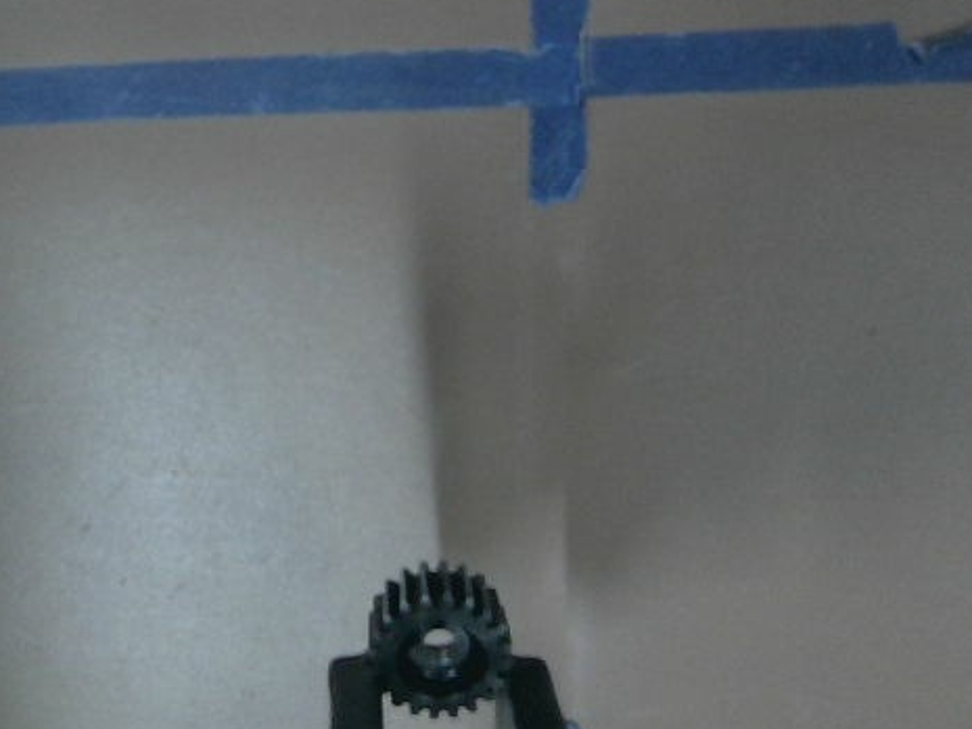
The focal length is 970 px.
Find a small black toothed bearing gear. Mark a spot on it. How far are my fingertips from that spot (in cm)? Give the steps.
Where the fingertips would meet: pixel (437, 719), depth ~ 16.0 cm
Small black toothed bearing gear: pixel (437, 652), depth ~ 15.8 cm
Forward = object depth - fingertip depth = 15.8 - 16.0 = -0.2 cm
Right of the fingertips ~ 0.0 cm
Down from the fingertips ~ -1.2 cm
Straight-line distance = sqrt(forward**2 + right**2 + down**2) = sqrt((-0.2)**2 + 0.0**2 + (-1.2)**2) = 1.2 cm
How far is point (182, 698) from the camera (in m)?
0.20
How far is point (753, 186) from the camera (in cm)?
16.7
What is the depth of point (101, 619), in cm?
19.7
